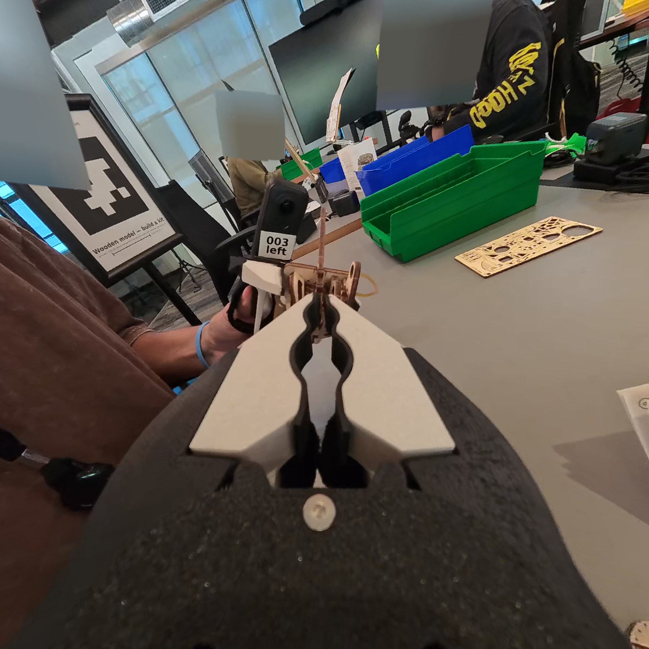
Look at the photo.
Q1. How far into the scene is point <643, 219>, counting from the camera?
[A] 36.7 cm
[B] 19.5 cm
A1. [A] 36.7 cm

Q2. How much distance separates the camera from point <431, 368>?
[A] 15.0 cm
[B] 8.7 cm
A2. [B] 8.7 cm

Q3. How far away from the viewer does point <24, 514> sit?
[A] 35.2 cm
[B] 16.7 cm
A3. [B] 16.7 cm

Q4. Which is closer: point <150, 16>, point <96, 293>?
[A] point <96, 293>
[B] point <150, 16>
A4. [A] point <96, 293>

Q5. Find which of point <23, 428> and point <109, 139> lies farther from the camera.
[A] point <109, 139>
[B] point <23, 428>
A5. [A] point <109, 139>

